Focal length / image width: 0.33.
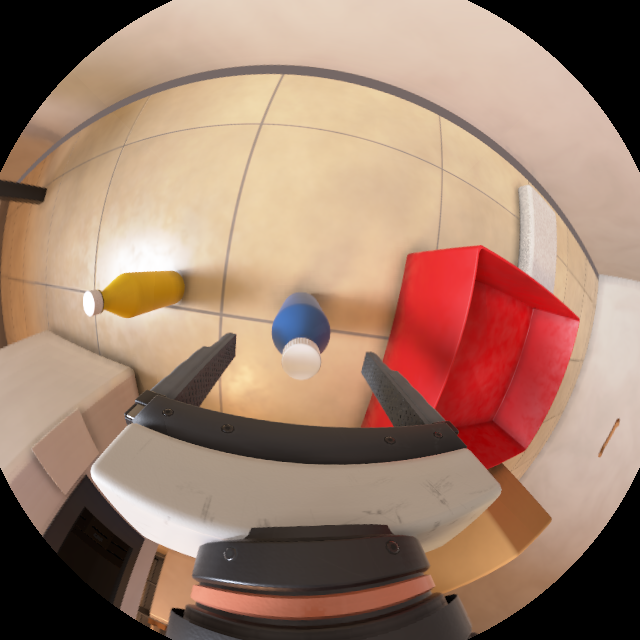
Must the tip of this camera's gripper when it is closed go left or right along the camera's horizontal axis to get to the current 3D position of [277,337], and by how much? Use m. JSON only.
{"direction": "left", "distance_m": 0.026}

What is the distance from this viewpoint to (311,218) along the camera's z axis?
1.187 ft

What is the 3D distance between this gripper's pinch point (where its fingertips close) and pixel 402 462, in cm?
15.6

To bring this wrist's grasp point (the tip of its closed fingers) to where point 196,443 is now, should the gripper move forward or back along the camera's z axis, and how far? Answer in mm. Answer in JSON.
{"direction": "back", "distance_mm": 155}

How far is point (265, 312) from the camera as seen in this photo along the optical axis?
15.45 inches

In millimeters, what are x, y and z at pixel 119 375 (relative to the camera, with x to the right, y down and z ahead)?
(-474, 131, 330)

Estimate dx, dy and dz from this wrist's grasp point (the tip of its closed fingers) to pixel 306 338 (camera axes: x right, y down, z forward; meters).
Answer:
(0.008, -0.018, -0.026)

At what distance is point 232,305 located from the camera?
0.383 metres

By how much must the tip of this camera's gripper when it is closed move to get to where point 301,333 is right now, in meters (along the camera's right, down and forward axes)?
(0.002, -0.022, -0.010)

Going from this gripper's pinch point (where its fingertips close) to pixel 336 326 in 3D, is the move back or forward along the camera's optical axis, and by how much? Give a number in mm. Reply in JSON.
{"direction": "forward", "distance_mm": 206}

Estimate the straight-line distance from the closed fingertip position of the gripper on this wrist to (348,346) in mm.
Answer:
231

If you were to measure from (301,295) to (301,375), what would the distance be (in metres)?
0.179

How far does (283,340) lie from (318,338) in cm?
3.4

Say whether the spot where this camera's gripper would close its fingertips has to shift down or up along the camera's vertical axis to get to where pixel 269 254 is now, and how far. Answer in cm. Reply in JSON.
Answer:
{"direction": "up", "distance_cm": 15.4}

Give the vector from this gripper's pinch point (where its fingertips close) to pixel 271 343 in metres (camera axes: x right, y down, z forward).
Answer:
(-0.076, 0.012, 0.202)

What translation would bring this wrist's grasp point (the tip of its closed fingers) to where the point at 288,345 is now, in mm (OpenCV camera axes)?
(-6, -14, -37)

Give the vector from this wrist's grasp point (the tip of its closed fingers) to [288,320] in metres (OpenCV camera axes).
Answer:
(-0.013, -0.034, 0.011)

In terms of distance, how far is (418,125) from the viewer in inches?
12.65

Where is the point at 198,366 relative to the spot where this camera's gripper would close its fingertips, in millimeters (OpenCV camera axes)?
(-58, -5, -88)
